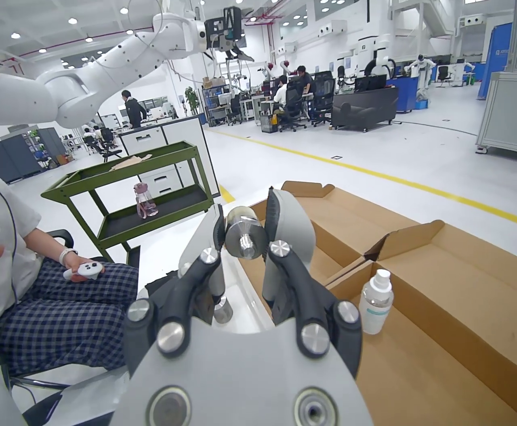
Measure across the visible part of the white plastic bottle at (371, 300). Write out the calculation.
Physical size ~ 4.1 cm
Opposite edges: (360, 298), (391, 304)
Apparent size = sqrt((391 - 360)**2 + (304 - 298)**2) = 32 px
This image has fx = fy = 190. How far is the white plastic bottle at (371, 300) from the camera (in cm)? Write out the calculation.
Distance = focal length * physical size / apparent size = 190 * 4.1 / 32 = 24.3 cm
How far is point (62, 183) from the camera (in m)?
0.886
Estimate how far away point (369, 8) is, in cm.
489.9
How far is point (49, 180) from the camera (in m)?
4.192
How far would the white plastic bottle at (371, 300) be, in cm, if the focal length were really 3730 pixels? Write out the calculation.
Distance = focal length * physical size / apparent size = 3730 * 4.1 / 32 = 477.9 cm
